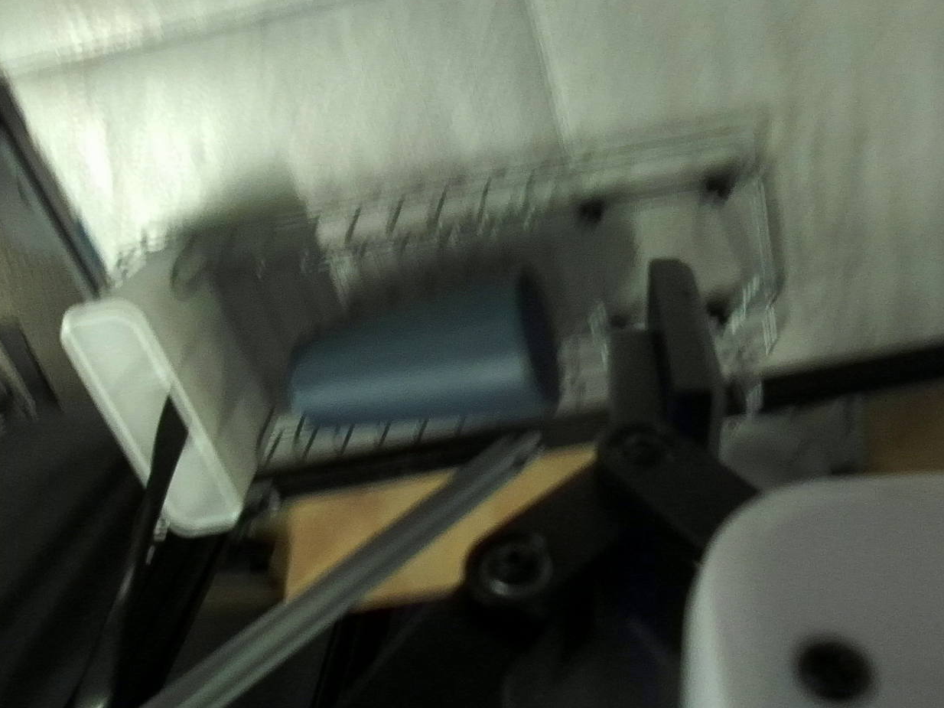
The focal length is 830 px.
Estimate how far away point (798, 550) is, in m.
0.077
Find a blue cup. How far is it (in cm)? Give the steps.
Location: (453, 356)
Opposite edges: (289, 393), (555, 340)
Size in pixels = √((555 - 289)² + (393 - 340)²) = 271 px
Real size ≈ 17.1 cm
Distance from the camera = focal length × real size / size in pixels = 830 × 17.1 / 271 = 52.4 cm
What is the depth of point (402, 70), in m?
0.486
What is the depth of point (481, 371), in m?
0.484
